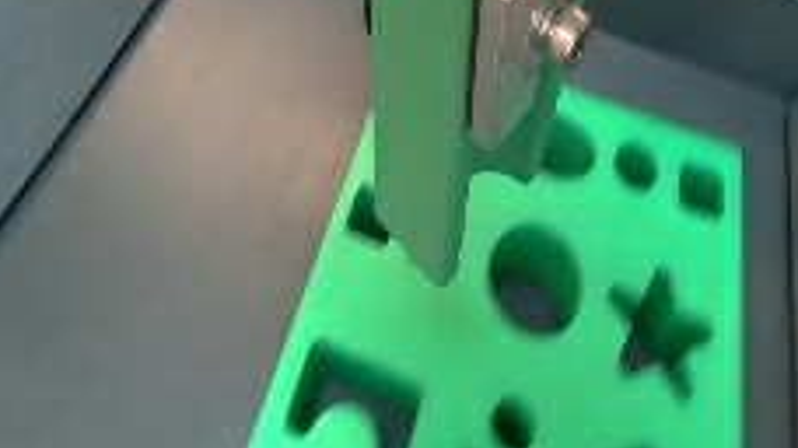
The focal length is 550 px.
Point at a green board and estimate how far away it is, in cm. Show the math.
Pixel: (551, 432)
Edge pixels: (285, 356), (740, 356)
Apparent size = 740 - 285 = 455 px
Real size ≈ 24.1 cm
Depth = focal length × real size / apparent size = 550 × 24.1 / 455 = 29.1 cm
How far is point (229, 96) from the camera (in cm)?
42.1
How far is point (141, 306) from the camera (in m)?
0.348
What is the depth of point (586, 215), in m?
0.323
